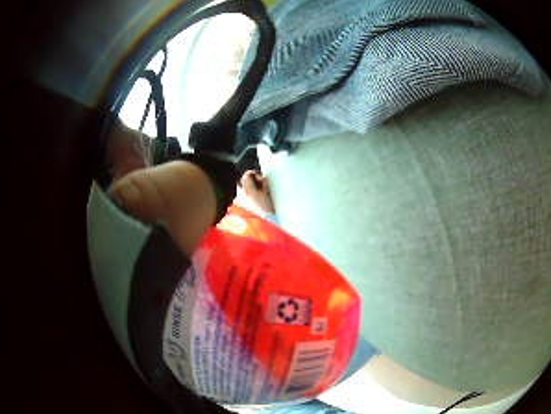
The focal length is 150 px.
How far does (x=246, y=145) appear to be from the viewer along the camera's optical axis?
0.522 feet

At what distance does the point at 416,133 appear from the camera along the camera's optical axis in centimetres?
4.8

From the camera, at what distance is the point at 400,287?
0.079 meters

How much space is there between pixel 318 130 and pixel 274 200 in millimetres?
330

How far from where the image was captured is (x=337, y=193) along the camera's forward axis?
0.450 feet

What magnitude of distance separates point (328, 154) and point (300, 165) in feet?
0.231

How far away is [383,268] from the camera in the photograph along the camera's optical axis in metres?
0.096

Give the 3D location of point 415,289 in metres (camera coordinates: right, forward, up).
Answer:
(0.095, 0.065, -0.063)

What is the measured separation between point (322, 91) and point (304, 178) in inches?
4.93

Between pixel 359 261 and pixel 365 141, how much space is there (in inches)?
4.46

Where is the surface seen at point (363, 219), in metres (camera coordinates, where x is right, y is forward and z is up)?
(0.071, 0.109, -0.010)

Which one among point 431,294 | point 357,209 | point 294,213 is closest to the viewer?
point 431,294

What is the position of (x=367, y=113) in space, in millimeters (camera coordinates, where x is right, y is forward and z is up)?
(41, 56, 48)

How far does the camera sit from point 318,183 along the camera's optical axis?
0.551 feet

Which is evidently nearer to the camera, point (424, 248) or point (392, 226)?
point (424, 248)

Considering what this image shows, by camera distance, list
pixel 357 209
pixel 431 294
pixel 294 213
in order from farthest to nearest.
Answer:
pixel 294 213
pixel 357 209
pixel 431 294

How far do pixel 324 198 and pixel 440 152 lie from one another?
0.131 meters

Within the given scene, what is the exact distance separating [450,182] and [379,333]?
0.656 feet

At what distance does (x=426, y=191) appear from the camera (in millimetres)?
52

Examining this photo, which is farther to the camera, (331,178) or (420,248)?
(331,178)

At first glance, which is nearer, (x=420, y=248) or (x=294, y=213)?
(x=420, y=248)

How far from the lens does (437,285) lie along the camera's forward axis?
4.7 cm

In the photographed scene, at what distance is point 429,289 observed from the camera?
0.052 meters
